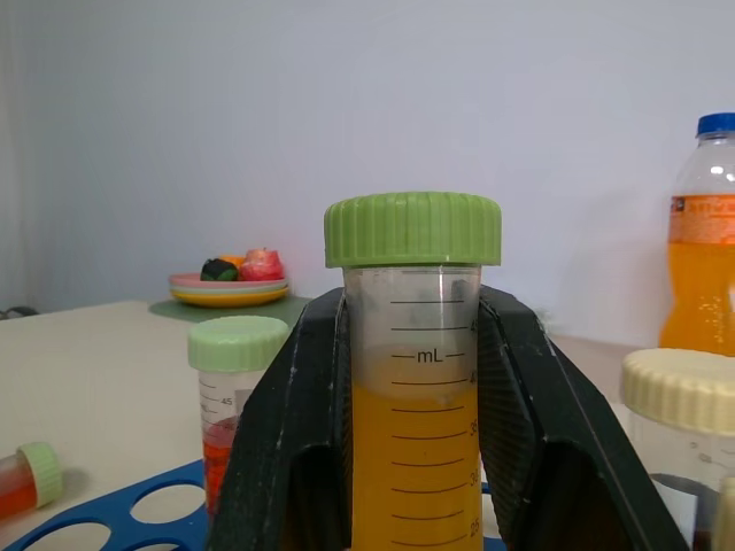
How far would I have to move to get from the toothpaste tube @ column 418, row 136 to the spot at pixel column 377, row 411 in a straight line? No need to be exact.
I can't tell, because I don't see any toothpaste tube.
